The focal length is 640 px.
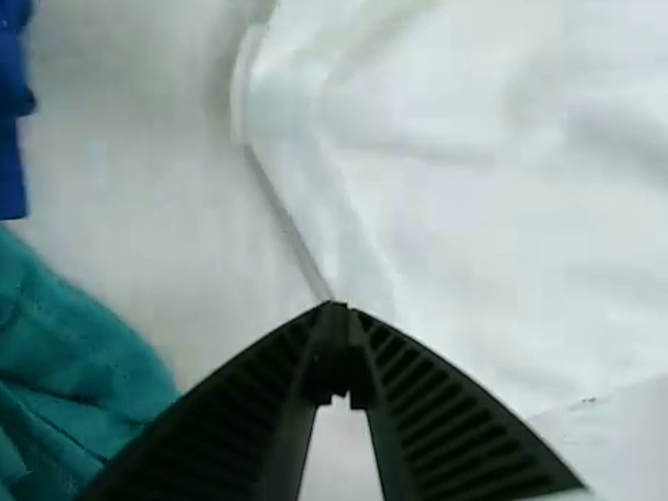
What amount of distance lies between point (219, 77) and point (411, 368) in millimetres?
91

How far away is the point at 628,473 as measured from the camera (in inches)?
8.49

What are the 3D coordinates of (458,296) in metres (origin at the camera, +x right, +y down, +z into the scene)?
(0.036, 0.013, 0.186)

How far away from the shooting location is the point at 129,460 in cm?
9.0

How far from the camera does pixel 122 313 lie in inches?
7.54

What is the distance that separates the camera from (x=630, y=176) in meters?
0.17

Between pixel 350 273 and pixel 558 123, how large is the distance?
6.9cm

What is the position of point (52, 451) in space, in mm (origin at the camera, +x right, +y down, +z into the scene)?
(-84, 60, 204)

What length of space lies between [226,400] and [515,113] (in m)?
0.10

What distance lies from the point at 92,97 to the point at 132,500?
11.1 cm

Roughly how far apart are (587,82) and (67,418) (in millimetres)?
175

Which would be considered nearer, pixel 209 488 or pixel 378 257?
pixel 209 488

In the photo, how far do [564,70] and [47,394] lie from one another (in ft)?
0.56

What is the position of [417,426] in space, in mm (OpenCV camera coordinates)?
(12, 25, 94)

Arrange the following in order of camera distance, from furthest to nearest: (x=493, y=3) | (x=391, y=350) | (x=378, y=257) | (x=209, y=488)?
(x=378, y=257) → (x=493, y=3) → (x=391, y=350) → (x=209, y=488)

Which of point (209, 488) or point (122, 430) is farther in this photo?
point (122, 430)

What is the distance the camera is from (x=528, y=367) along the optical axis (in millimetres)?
197

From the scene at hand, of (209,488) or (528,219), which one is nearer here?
(209,488)

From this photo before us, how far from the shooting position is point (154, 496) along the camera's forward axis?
0.08 metres

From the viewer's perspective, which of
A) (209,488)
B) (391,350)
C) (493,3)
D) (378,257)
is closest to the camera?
(209,488)

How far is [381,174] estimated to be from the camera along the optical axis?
0.17 metres

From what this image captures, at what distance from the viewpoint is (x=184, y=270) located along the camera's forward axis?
0.605 ft

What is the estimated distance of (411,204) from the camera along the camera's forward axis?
17.3 cm
